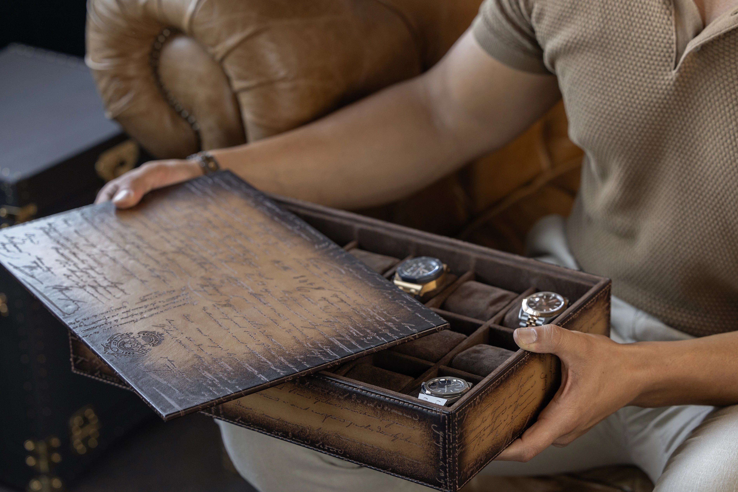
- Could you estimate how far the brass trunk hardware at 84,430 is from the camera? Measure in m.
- About 1.352 m.
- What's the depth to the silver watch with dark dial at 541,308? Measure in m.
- About 0.829 m from the camera.
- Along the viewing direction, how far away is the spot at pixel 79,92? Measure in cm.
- I'd estimate 137.1 cm.
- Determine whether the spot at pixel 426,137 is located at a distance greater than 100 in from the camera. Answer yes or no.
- No
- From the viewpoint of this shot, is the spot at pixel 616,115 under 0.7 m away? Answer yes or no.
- No
